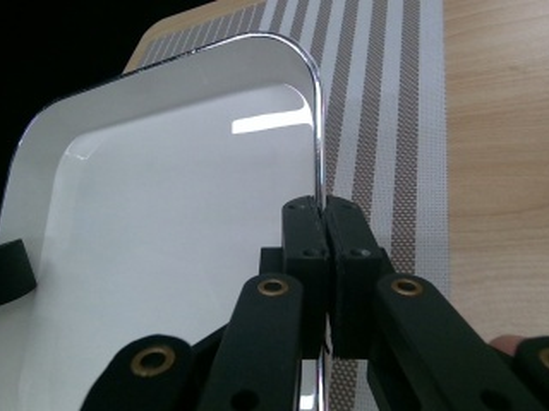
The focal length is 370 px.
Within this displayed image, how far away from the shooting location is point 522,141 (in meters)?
0.175

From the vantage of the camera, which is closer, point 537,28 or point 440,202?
point 440,202

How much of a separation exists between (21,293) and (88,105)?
9.4 centimetres

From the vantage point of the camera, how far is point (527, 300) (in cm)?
14.3

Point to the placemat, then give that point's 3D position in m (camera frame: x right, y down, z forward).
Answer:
(388, 103), at (0.069, -0.062, 0.222)

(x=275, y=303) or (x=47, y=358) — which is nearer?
(x=275, y=303)

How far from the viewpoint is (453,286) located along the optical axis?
0.158 metres

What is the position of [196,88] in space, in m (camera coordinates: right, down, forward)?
(-0.034, -0.052, 0.167)

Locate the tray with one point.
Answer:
(156, 223)

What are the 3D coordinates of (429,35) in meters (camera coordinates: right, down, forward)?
(0.100, -0.110, 0.235)

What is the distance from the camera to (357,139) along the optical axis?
21.9 centimetres

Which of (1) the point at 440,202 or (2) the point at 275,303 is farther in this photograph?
(1) the point at 440,202

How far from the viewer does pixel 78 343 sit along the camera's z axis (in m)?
0.159

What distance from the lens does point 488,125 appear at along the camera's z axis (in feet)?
0.613

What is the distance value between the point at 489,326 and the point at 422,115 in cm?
11.7

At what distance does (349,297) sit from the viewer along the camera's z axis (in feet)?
0.250

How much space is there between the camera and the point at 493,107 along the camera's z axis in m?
0.191

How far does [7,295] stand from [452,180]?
21.1 centimetres
